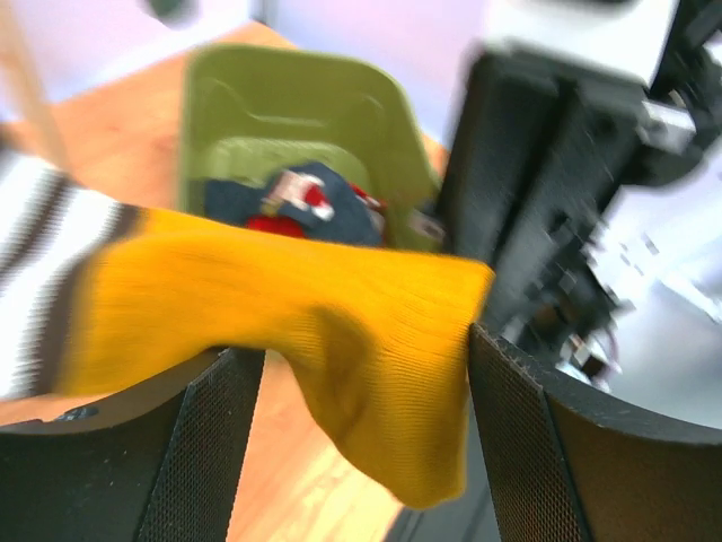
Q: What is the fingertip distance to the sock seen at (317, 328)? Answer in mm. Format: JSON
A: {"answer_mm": 29}
